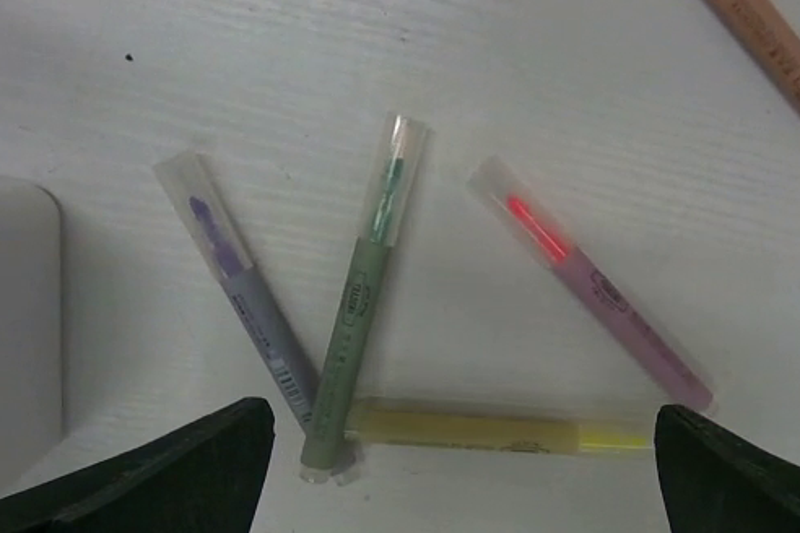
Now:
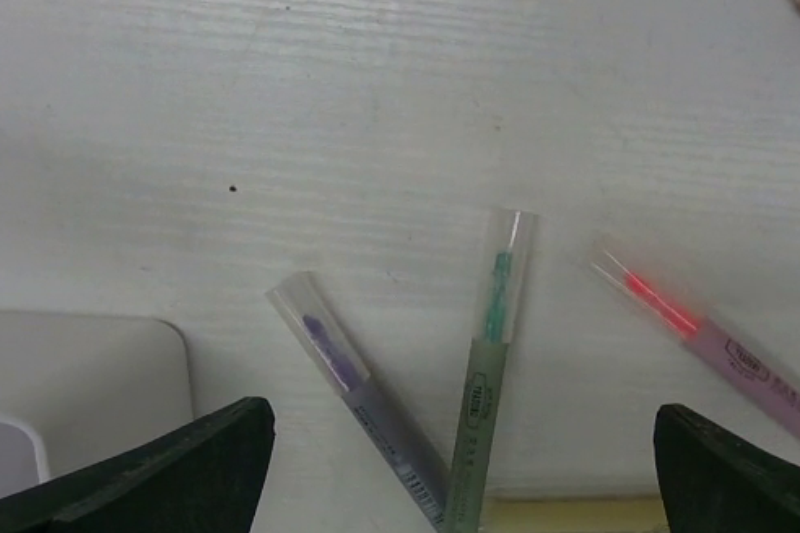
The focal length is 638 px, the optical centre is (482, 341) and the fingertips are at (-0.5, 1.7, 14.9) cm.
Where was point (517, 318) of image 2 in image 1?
[402, 224]
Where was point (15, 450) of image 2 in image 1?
out of view
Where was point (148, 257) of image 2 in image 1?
[30, 116]
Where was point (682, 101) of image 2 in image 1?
[574, 42]
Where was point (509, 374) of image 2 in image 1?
[389, 276]
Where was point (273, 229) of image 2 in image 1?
[168, 107]
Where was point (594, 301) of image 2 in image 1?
[476, 217]
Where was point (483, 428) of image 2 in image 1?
[358, 325]
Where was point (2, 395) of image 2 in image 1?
out of view
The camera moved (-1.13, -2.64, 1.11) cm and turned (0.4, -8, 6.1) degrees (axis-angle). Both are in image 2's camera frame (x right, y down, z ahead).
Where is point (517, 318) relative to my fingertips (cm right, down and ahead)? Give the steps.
Match in image 1: (402, 224)
Lens distortion: small
Corrected for the turn = (402, 224) rotated by (-0.4, 8, -6.1) degrees = (480, 234)
Shift in y = 234 - 318 = -84 px
Pixels from centre = 234 - 341 = -107 px
Depth = (focal length * move down - pixels from centre * move ahead) / shift = (638 * (-2.64) - (-107) * 1.11) / (-84) = (-1684.32 - (-118.77)) / (-84) = -1565.55 / (-84) = 18.6 cm
Right of the camera = (x - centre x) * depth / focal length = (517 - 482) * 18.6 / 638 = 1.0 cm
Down from the camera = (y - centre y) * depth / focal length = (318 - 341) * 18.6 / 638 = -0.7 cm
From the fingertips = (right, down, depth) - fingertips = (1.0, -0.7, 18.6) - (-0.5, 1.7, 14.9) = (1.5, -2.4, 3.7) cm
Would the fingertips close on that exact spot? no
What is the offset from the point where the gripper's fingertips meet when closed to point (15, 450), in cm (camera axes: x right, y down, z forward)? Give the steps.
Match in image 1: out of view, so can't triangulate
Estimated depth ≈ 13.6 cm
Right of the camera ≈ -10.1 cm
Down from the camera ≈ 2.4 cm
From the fingertips = (right, down, depth) - fingertips = (-10.1, 2.4, 13.6) - (-0.5, 1.7, 14.9) = (-9.6, 0.7, -1.3) cm
Would the fingertips close on that exact spot? no
